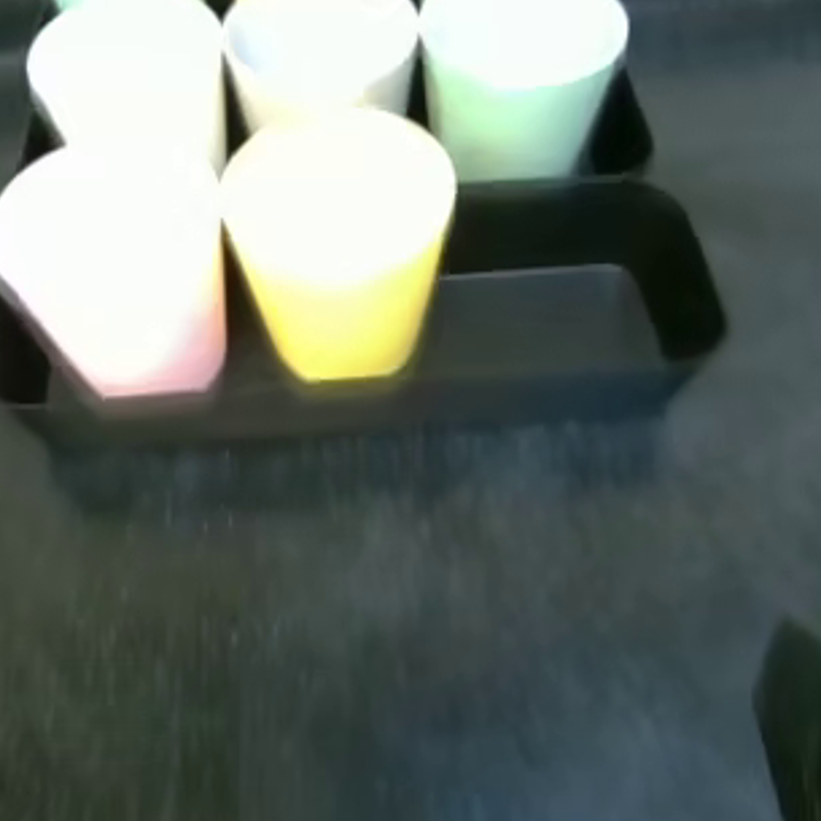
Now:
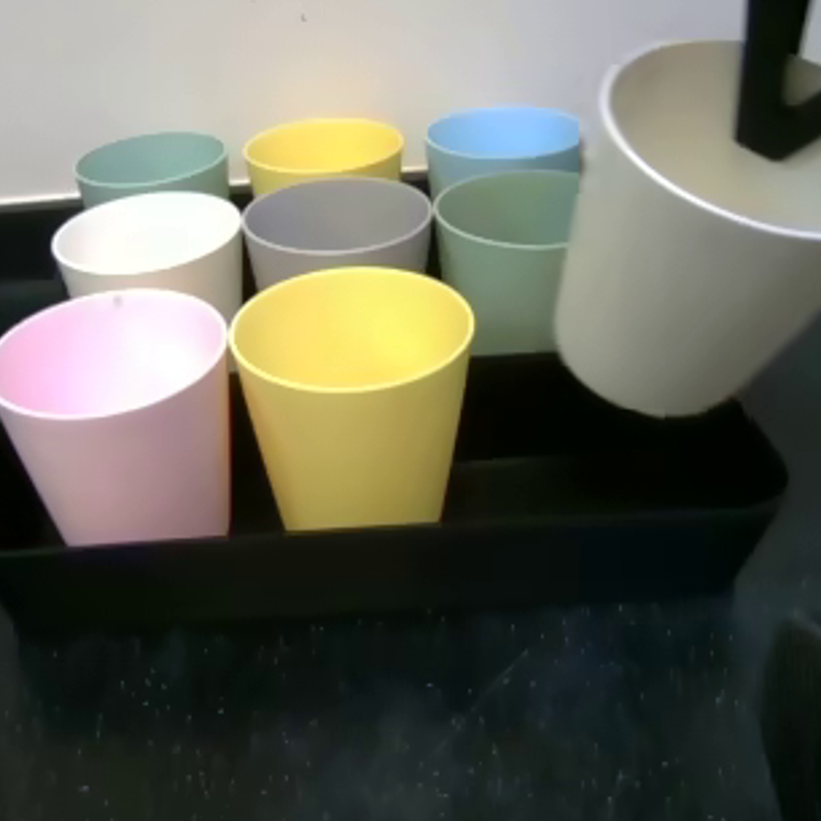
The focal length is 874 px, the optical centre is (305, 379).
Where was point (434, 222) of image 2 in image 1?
[420, 43]
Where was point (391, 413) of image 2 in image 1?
[377, 289]
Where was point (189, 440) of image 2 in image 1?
[192, 308]
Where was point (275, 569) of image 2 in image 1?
[272, 408]
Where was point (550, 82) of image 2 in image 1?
out of view
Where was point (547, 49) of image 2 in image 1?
out of view
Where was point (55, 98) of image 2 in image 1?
out of view
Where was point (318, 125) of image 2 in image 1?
out of view
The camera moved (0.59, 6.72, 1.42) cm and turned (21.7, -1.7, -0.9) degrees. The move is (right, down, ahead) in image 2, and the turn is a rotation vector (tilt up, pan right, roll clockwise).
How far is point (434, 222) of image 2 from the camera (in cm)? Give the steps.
Match in image 1: (420, 43)
Lens distortion: small
With the camera's turn undone = (420, 43) rotated by (-21.7, 1.7, 0.9) degrees = (441, 391)
Shift in y = 391 - 222 = 169 px
Pixels from centre = 391 - 379 = 12 px
Depth = (focal length * move down - pixels from centre * move ahead) / shift = (874 * 6.72 - 12 * 1.42) / 169 = (5873.28 - 17.04) / 169 = 5856.24 / 169 = 34.7 cm
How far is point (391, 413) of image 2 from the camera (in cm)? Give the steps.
Match in image 1: (377, 289)
Lens distortion: small
With the camera's turn undone = (377, 289) rotated by (-21.7, 1.7, 0.9) degrees = (405, 628)
Shift in y = 628 - 413 = 215 px
Pixels from centre = 628 - 379 = 249 px
Depth = (focal length * move down - pixels from centre * move ahead) / shift = (874 * 6.72 - 249 * 1.42) / 215 = (5873.28 - 353.58) / 215 = 5519.7 / 215 = 25.7 cm
